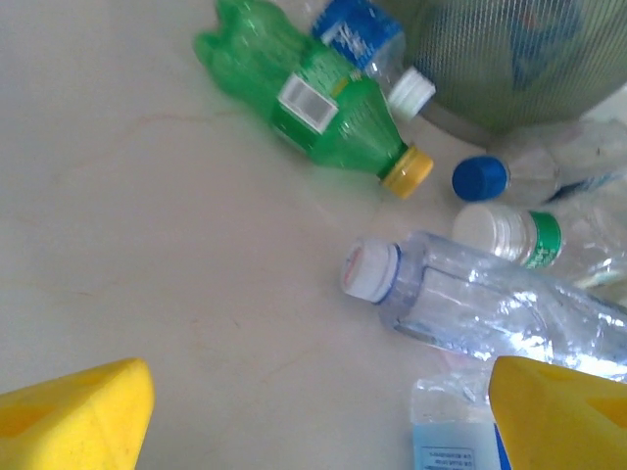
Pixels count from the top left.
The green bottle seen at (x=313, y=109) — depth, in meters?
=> The camera is 0.212 m from the green bottle seen at (x=313, y=109).
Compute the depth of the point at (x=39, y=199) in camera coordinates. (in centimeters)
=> Close to 19.1 cm.
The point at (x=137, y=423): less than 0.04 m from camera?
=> no
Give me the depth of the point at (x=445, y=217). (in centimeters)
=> About 27.1 cm from the camera.
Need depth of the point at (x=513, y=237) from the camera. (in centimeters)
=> Roughly 21.9 cm.
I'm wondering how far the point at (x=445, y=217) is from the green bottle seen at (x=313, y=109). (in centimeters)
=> Just about 12.3 cm.
